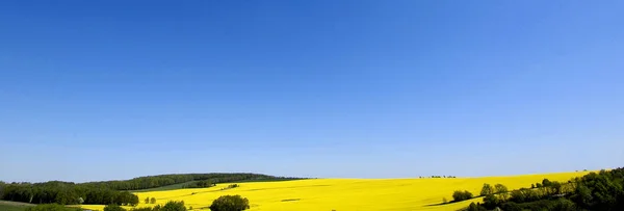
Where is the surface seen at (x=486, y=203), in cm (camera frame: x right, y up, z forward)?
(2560, -1437, 6388)

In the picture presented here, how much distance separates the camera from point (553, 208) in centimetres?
5359

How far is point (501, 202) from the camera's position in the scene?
64375 millimetres

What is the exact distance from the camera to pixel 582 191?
57.6 meters

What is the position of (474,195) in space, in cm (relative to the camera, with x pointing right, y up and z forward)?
(2949, -1639, 7875)

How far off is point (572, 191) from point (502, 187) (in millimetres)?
10453

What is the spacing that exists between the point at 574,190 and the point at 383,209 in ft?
93.8

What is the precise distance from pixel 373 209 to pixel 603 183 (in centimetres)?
3352

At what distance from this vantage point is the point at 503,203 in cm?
6272

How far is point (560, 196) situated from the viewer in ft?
209

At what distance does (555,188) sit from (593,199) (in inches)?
449

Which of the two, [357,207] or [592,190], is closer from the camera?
[592,190]

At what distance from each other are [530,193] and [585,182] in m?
9.52

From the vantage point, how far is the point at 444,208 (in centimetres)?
6794

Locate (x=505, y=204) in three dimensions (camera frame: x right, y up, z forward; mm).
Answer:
(27069, -13789, 60656)

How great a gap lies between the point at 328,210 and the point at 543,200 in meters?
34.6

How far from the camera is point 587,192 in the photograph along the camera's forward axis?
2248 inches

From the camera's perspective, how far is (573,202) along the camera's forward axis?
57.5 meters

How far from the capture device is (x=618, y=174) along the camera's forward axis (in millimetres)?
70438
